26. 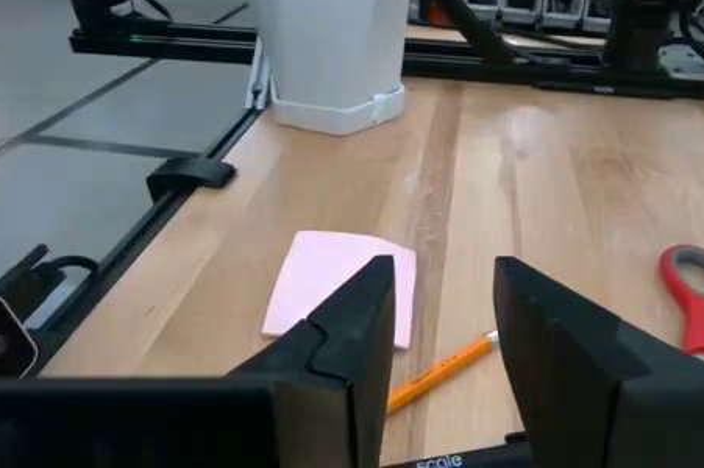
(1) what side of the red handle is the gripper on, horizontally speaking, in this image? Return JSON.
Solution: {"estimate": "left"}
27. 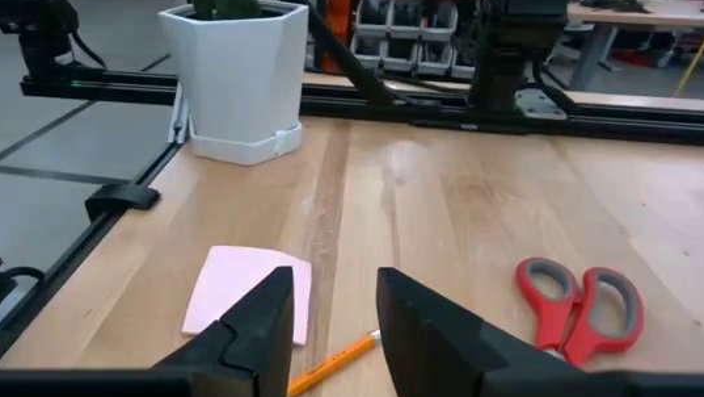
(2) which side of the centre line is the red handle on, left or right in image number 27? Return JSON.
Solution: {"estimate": "right"}
